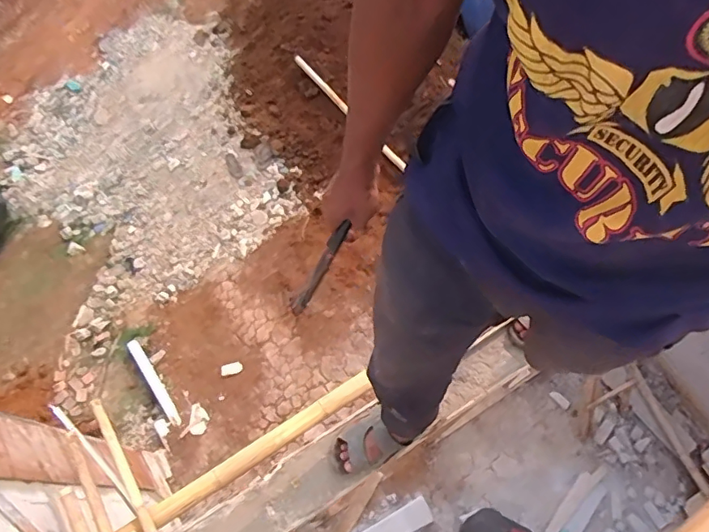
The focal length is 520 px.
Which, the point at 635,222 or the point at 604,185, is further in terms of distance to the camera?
the point at 604,185

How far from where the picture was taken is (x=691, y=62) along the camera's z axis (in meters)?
0.212

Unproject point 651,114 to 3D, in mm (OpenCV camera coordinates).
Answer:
(144, -73, 253)

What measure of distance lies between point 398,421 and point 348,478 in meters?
0.232

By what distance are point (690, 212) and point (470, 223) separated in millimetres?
270

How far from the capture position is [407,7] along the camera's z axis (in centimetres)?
41.0

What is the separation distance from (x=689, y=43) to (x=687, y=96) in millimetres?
36

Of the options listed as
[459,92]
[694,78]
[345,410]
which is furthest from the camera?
[345,410]

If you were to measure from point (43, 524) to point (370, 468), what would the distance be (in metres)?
1.832

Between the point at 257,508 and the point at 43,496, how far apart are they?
1.753 m

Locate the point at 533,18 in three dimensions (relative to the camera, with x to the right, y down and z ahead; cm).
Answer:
(8.0, -10.9, 23.7)

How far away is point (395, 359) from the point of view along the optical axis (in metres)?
0.742

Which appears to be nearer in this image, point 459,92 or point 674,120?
point 674,120

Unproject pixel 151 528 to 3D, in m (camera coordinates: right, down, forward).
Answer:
(-0.818, 1.062, 2.080)

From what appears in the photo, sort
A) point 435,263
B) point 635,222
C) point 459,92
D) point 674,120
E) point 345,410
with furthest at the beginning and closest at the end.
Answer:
point 345,410 → point 435,263 → point 459,92 → point 635,222 → point 674,120

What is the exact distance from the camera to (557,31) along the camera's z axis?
230 millimetres

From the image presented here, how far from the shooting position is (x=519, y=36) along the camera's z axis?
0.821 ft

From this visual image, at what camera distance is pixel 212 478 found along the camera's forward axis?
225.4cm

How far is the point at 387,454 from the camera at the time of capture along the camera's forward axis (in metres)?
1.172

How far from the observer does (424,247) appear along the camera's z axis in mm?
584

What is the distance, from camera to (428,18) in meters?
0.424

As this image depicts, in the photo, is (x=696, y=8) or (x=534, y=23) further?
(x=534, y=23)

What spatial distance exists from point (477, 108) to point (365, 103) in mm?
117
